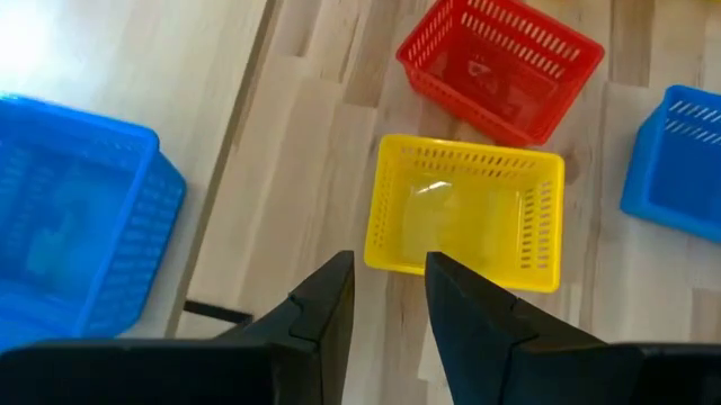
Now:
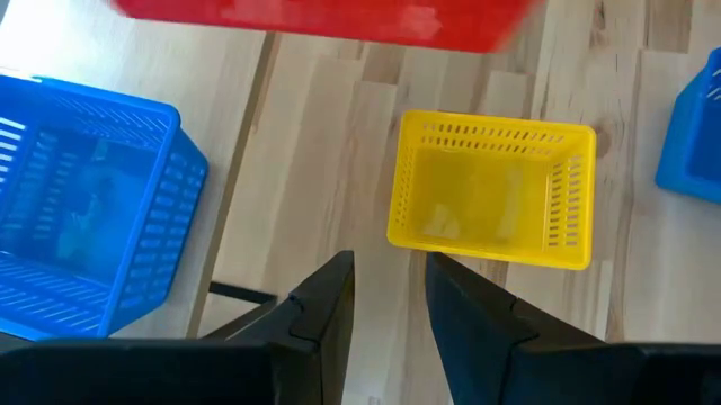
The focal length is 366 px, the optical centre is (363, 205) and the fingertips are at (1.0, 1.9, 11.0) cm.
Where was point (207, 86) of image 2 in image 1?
[189, 108]
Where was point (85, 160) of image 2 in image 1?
[60, 177]
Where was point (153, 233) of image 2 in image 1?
[128, 252]
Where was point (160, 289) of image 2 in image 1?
[132, 310]
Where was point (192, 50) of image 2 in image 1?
[175, 69]
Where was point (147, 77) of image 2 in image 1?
[128, 97]
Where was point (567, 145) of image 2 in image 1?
[538, 171]
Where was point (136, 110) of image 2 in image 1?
[115, 133]
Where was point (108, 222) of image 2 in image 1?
[81, 240]
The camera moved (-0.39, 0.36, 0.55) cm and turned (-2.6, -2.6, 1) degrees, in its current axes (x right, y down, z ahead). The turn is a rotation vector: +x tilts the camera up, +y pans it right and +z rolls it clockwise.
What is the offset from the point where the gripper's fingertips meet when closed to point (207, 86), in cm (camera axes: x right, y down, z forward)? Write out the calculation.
Same point in image 1: (189, 108)
Lens distortion: small
Corrected for the turn = (189, 108) rotated by (2.6, 2.6, -1) degrees = (205, 95)
Parallax in y = 95 - 86 = 9 px, too small to triangulate
Depth by eye ≈ 23.1 cm
Right of the camera = (x - centre x) × depth / focal length = (207 - 363) × 23.1 / 366 = -9.8 cm
Down from the camera = (y - centre y) × depth / focal length = (86 - 205) × 23.1 / 366 = -7.5 cm
From the fingertips = (right, down, depth) - fingertips = (-9.8, -7.5, 23.1) - (1.0, 1.9, 11.0) = (-10.8, -9.4, 12.1) cm
Would the fingertips close on that exact spot? no
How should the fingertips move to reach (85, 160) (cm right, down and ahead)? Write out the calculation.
Same point in image 1: (60, 177)
Lens distortion: small
Corrected for the turn = (60, 177) rotated by (2.6, 2.6, -1) degrees = (85, 167)
Parallax in y = 167 - 160 = 7 px, too small to triangulate
Depth by eye ≈ 22.9 cm
Right of the camera ≈ -17.7 cm
Down from the camera ≈ -2.9 cm
From the fingertips = (right, down, depth) - fingertips = (-17.7, -2.9, 22.9) - (1.0, 1.9, 11.0) = (-18.7, -4.8, 11.9) cm
Would the fingertips close on that exact spot? no
